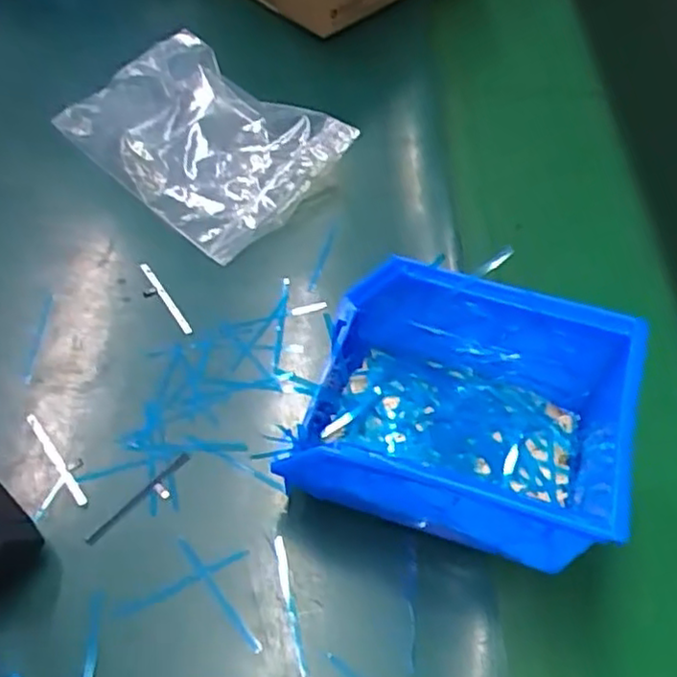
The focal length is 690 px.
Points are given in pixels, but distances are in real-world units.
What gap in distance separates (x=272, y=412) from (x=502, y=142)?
12.34 inches

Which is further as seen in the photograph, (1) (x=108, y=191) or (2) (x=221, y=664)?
(1) (x=108, y=191)

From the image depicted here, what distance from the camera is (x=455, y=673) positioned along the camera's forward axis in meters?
0.285

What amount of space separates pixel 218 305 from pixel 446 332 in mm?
135

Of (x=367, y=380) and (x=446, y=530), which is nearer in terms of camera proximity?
(x=446, y=530)

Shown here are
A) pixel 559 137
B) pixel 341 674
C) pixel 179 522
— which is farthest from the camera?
pixel 559 137

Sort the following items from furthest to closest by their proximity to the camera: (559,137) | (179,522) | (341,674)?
(559,137) > (179,522) > (341,674)

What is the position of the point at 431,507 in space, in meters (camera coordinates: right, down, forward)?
(0.039, 0.072, 0.294)

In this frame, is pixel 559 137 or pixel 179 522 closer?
pixel 179 522

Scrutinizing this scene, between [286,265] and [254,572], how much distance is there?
192 millimetres

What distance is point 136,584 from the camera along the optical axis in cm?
30.8

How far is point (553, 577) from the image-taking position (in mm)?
309

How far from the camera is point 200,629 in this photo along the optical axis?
295 mm

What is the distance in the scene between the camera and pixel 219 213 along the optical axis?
435 millimetres

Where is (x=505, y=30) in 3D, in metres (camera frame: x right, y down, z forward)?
(0.167, -0.308, 0.692)

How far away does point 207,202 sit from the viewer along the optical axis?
1.433ft

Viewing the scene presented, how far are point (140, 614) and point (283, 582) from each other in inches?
2.48

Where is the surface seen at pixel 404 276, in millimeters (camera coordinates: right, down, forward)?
(31, -29, 329)

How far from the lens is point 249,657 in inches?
11.36

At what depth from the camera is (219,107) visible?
46.8cm

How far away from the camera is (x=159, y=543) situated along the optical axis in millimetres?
318

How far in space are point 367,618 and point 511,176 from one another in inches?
15.53

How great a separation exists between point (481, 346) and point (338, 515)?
107 millimetres
